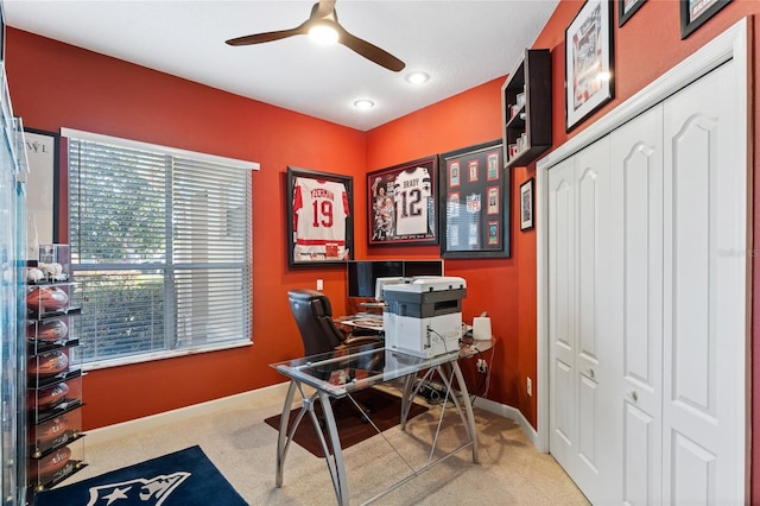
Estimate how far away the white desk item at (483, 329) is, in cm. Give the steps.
Opposite edges: (482, 315), (482, 340)
Actual span ≈ 19.7 cm
Apparent span = 340 - 315 = 25 px
Focal length ≈ 380 px
Distance = focal length × actual span / apparent span = 380 × 19.7 / 25 = 299.4 cm
